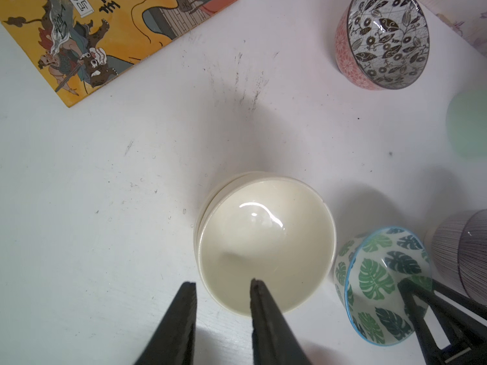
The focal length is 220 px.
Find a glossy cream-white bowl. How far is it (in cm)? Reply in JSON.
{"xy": [266, 234], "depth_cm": 24.8}
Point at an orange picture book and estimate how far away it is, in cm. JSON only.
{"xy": [86, 25], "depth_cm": 21.6}
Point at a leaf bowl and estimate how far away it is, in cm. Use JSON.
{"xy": [382, 34], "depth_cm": 28.9}
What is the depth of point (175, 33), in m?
0.24
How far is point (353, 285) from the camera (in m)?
0.27
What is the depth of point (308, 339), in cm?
27.6
